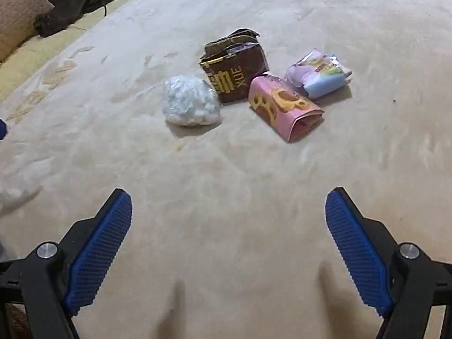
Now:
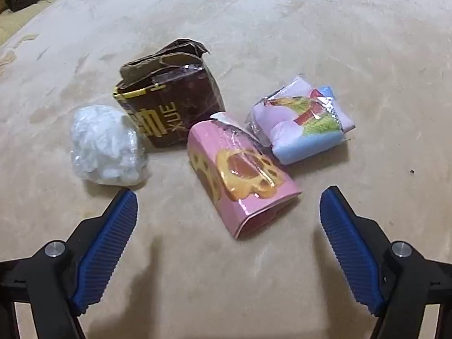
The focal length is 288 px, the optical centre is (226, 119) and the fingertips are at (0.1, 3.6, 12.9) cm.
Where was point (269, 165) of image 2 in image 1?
[302, 97]
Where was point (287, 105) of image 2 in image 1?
[309, 64]
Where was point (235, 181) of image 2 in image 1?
[284, 102]
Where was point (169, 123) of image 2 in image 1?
[236, 81]
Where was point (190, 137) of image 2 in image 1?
[251, 87]
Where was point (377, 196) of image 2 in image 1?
[372, 115]
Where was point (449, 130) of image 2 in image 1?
[419, 77]
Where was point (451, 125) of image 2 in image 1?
[421, 74]
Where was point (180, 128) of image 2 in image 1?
[242, 85]
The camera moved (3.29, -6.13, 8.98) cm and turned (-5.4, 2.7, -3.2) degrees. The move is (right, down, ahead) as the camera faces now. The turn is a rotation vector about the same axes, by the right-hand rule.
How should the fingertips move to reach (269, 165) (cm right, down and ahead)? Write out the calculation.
Same point in image 1: (302, 97)
Lens distortion: small
With the camera's turn undone = (302, 97) rotated by (5.4, -2.7, 3.2) degrees = (290, 74)
Parallax in y = 74 - 165 = -91 px
Pixels from centre = 74 - 119 = -45 px
Depth = (focal length * move down - pixels from centre * move ahead) / parallax = (288 * (-6.13) - (-45) * 8.98) / (-91) = (-1765.44 - (-404.1)) / (-91) = -1361.34 / (-91) = 15.0 cm
Right of the camera = (x - centre x) * depth / focal length = (269 - 226) * 15.0 / 288 = 2.2 cm
Down from the camera = (y - centre y) * depth / focal length = (165 - 119) * 15.0 / 288 = 2.4 cm
From the fingertips = (right, down, depth) - fingertips = (2.2, 2.4, 15.0) - (0.1, 3.6, 12.9) = (2.1, -1.2, 2.1) cm
Between the fingers? no
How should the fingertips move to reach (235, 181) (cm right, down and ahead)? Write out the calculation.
Same point in image 1: (284, 102)
Lens distortion: small
With the camera's turn undone = (284, 102) rotated by (5.4, -2.7, 3.2) degrees = (272, 78)
Parallax in y = 78 - 181 = -103 px
Pixels from centre = 78 - 119 = -41 px
Depth = (focal length * move down - pixels from centre * move ahead) / parallax = (288 * (-6.13) - (-41) * 8.98) / (-103) = (-1765.44 - (-368.18)) / (-103) = -1397.26 / (-103) = 13.6 cm
Right of the camera = (x - centre x) * depth / focal length = (235 - 226) * 13.6 / 288 = 0.4 cm
Down from the camera = (y - centre y) * depth / focal length = (181 - 119) * 13.6 / 288 = 2.9 cm
From the fingertips = (right, down, depth) - fingertips = (0.4, 2.9, 13.6) - (0.1, 3.6, 12.9) = (0.3, -0.7, 0.7) cm
Between the fingers? maybe
